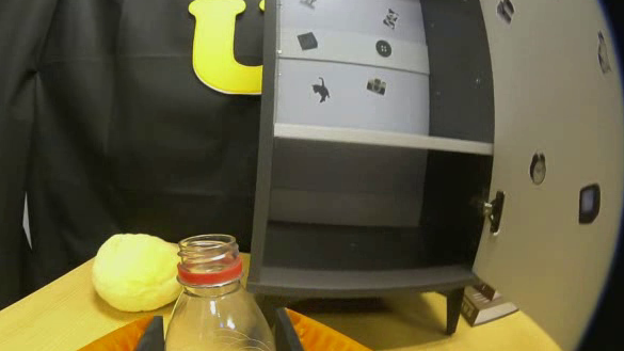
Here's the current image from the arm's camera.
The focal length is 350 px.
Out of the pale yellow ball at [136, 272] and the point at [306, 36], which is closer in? the pale yellow ball at [136, 272]
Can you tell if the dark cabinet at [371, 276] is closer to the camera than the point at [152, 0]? yes
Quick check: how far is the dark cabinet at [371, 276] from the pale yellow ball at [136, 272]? 35.4 cm
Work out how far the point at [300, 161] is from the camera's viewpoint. 69.6 cm
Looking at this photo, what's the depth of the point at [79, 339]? 36.0 cm
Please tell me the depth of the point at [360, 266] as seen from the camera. 48.0 cm
